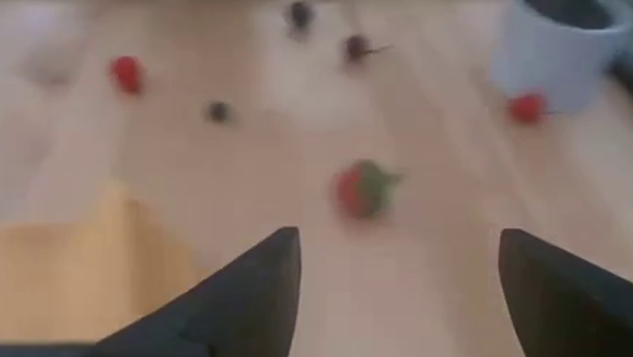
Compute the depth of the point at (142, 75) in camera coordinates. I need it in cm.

38.2 cm.

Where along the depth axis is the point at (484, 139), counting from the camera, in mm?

350 mm.

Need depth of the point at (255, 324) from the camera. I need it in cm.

8.1 cm.

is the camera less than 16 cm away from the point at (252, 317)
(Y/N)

Y.

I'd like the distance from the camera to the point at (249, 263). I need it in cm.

8.6 cm.

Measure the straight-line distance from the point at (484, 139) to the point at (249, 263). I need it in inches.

12.0 in.

